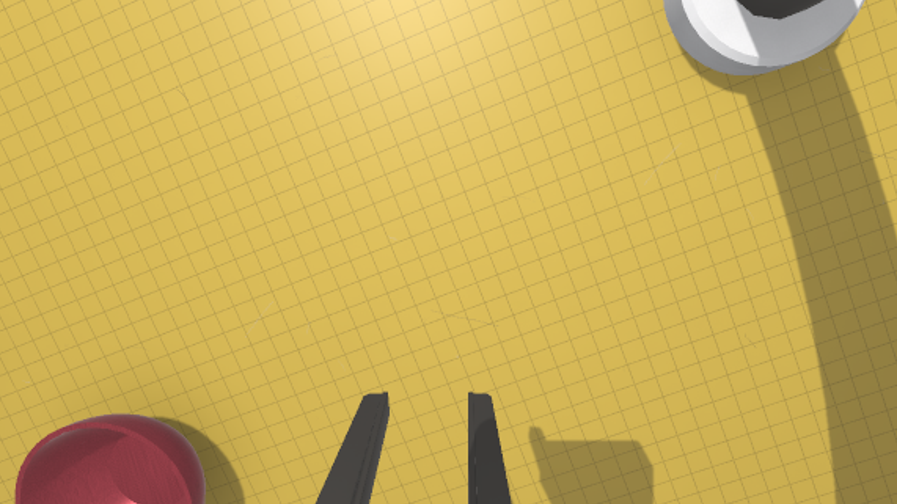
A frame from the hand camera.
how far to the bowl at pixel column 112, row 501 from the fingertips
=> approx. 27.6 cm
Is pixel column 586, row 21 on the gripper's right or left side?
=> right
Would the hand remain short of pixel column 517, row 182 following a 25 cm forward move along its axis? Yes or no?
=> no
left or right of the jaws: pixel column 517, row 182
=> right
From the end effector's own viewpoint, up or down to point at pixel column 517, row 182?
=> up
